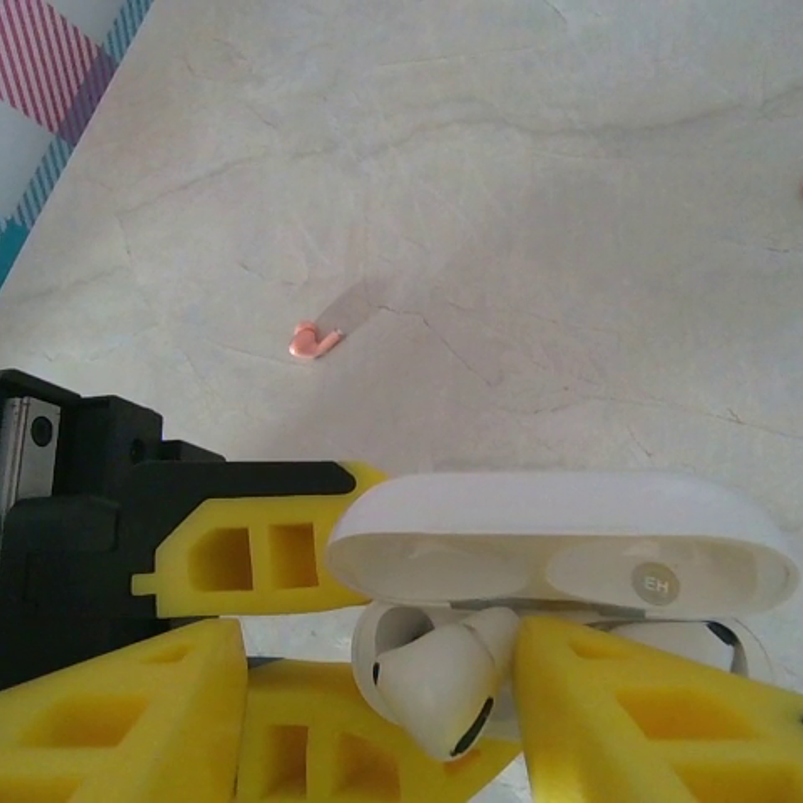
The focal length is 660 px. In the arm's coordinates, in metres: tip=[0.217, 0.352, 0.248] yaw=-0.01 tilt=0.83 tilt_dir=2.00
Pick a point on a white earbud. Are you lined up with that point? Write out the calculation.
White earbud: pixel (429, 676)
Going straight down, the gripper lands at: (386, 649)
Offset right in the image ≈ 0.007 m
Offset up in the image ≈ -0.003 m
Image right, in the arm's axes = (cos(yaw), sin(yaw)) = (cos(-0.01), sin(-0.01)) = (1.000, -0.010)
Image up, in the arm's axes = (-sin(yaw), cos(yaw)) = (0.010, 1.000)
Move = offset right × image right + offset up × image up = 0.007 × (1.000, -0.010) + (-0.003) × (0.010, 1.000) = (0.007, -0.003) m
Target = tip + move = (0.217, 0.352) + (0.007, -0.003) = (0.224, 0.349) m
Distance to move = √(0.007² + (-0.003)²) = 0.008 m
Lined up (within 0.02 m)? 0.008 < 0.02, so yes
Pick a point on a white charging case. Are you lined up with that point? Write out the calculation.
White charging case: pixel (561, 561)
Going straight down, the gripper lands at: (386, 649)
Offset right in the image ≈ 0.026 m
Offset up in the image ≈ 0.012 m
Image right, in the arm's axes = (cos(yaw), sin(yaw)) = (cos(-0.01), sin(-0.01)) = (1.000, -0.010)
Image up, in the arm's axes = (-sin(yaw), cos(yaw)) = (0.010, 1.000)
Move = offset right × image right + offset up × image up = 0.026 × (1.000, -0.010) + 0.012 × (0.010, 1.000) = (0.026, 0.012) m
Target = tip + move = (0.217, 0.352) + (0.026, 0.012) = (0.243, 0.364) m
Distance to move = √(0.026² + 0.012²) = 0.029 m
Lined up (within 0.02 m)? 0.029 ≥ 0.02, so no
